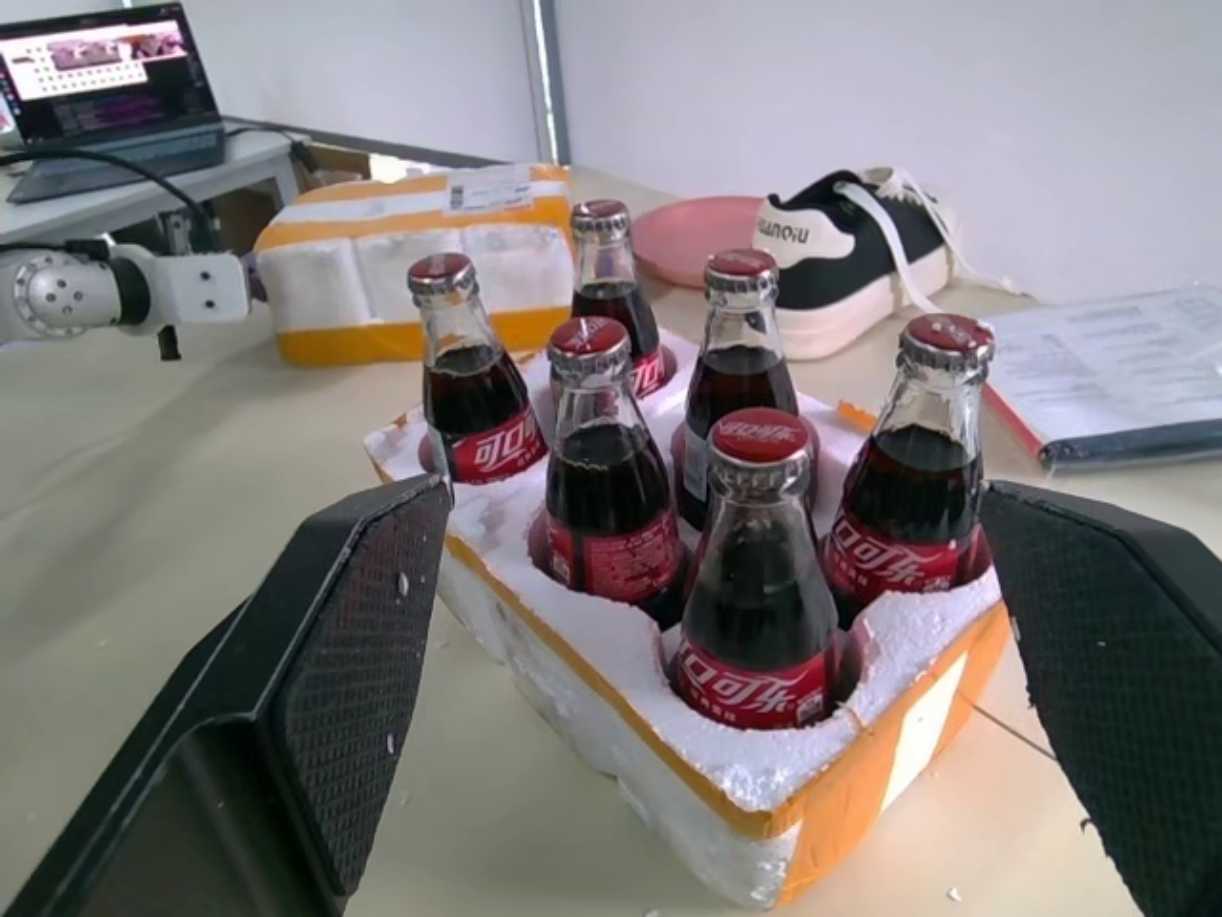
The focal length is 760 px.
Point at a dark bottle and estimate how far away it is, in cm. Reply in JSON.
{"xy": [905, 533], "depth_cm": 25.2}
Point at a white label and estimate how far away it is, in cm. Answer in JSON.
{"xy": [482, 190], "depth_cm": 62.7}
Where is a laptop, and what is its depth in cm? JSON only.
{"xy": [111, 81], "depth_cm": 144.5}
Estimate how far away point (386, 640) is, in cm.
7.8
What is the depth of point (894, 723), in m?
0.229
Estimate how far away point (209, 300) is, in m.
0.515
